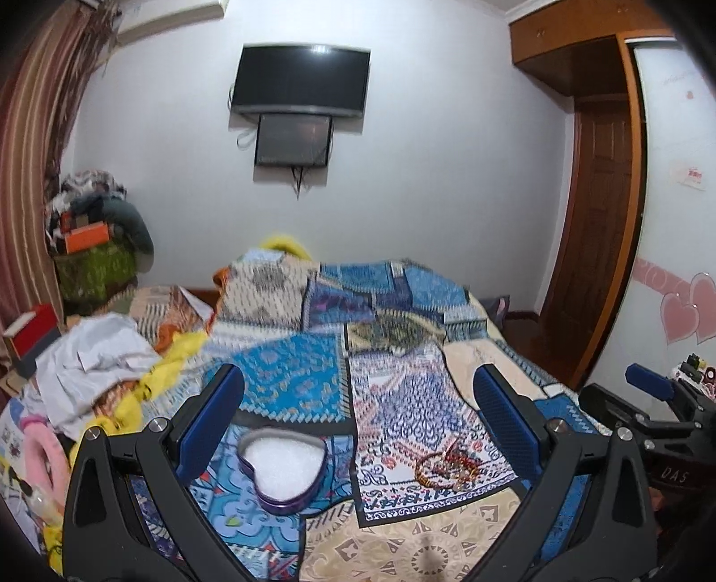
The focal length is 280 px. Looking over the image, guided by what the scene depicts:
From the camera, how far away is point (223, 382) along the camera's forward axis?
0.309ft

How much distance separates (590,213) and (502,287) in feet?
3.060

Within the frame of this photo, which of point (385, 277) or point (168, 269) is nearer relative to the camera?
point (385, 277)

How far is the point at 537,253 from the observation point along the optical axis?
6.149ft

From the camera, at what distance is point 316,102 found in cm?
120.3

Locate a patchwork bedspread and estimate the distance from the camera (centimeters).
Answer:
(291, 372), 40.7 centimeters

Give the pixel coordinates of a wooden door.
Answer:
(595, 215)

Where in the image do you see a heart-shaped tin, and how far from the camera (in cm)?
[283,468], 23.6 cm

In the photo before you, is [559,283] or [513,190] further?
[559,283]

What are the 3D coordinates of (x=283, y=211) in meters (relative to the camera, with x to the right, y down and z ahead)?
(-0.430, -0.436, 1.471)

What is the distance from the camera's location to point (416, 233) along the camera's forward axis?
1655 mm

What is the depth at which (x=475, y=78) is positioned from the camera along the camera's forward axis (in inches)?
51.34

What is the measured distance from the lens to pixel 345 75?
1.167 metres

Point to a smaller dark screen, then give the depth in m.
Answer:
[293, 140], 1.262 m

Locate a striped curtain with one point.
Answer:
(27, 157)

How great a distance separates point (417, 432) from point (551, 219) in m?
2.226

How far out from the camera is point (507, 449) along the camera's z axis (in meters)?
0.076

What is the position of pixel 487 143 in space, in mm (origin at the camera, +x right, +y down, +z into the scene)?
(850, -957, 1493)

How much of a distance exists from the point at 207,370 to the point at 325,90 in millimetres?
1441

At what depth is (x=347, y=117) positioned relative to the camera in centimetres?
132.3

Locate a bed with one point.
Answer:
[403,537]

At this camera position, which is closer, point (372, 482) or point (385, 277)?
point (372, 482)

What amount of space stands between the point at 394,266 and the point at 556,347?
164.4 centimetres
